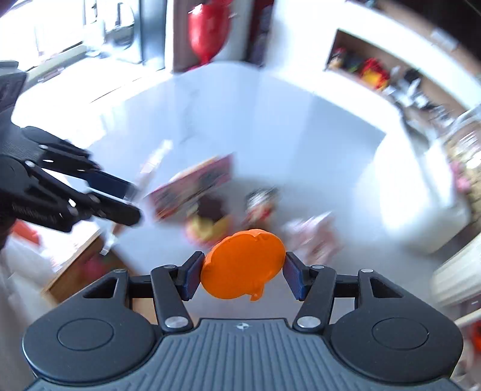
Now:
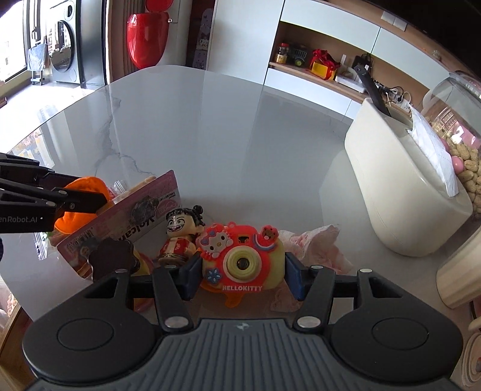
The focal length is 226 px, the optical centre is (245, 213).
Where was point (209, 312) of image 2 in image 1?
hidden
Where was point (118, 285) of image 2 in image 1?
on the gripper
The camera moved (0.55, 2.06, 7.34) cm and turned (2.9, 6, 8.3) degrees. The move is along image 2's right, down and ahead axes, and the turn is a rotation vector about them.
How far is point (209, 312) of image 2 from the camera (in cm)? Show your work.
In image 1: hidden, so can't triangulate
Depth by eye ≈ 17.0 cm
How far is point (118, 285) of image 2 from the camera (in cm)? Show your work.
In image 1: it moves with the camera, so can't triangulate
Depth by eye ≈ 7.4 cm
